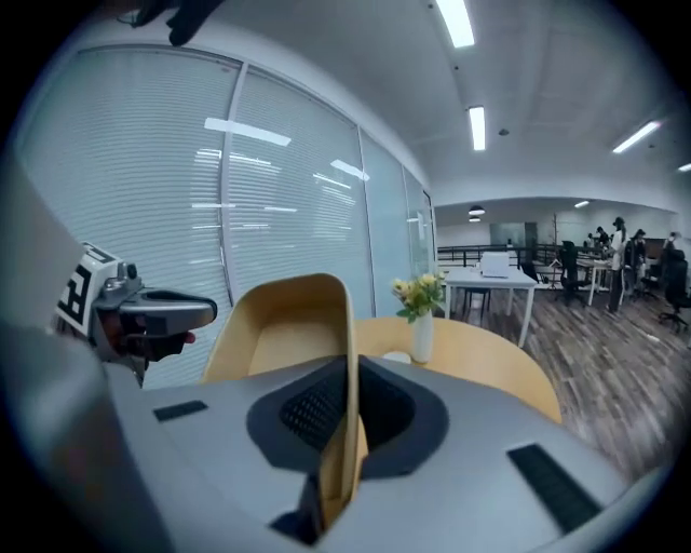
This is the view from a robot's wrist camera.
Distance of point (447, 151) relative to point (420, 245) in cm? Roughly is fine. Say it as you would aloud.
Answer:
Two hundred seventy-four centimetres
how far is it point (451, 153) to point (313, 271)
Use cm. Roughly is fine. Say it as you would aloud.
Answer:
Four hundred forty-four centimetres
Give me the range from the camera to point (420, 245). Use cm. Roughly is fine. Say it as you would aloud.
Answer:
Two hundred seventy centimetres
